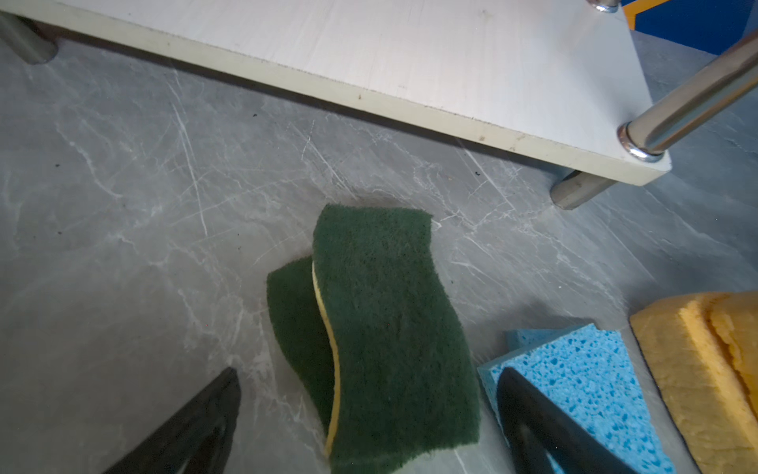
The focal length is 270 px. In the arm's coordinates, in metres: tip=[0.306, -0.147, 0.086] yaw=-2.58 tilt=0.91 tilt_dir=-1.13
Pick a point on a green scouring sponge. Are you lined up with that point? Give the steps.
Green scouring sponge: pixel (372, 341)
Where the gripper would land if lowered vertically: (358, 381)
Error right in the picture ~ 0.006 m
Error up in the picture ~ 0.015 m
Picture right, in the arm's axes = (cos(yaw), sin(yaw)) = (cos(-2.58), sin(-2.58)) = (-0.846, -0.533)
Picture up, in the arm's axes = (-sin(yaw), cos(yaw)) = (0.533, -0.846)
Move = error right * picture right + error up * picture up = 0.006 * (-0.846, -0.533) + 0.015 * (0.533, -0.846) = (0.003, -0.016) m
Goal = tip + move = (0.306, -0.147) + (0.003, -0.016) = (0.309, -0.163) m
Length of the move = sqrt(0.003**2 + (-0.016)**2) = 0.016 m
Lined up (within 0.02 m)? 0.016 < 0.02, so yes
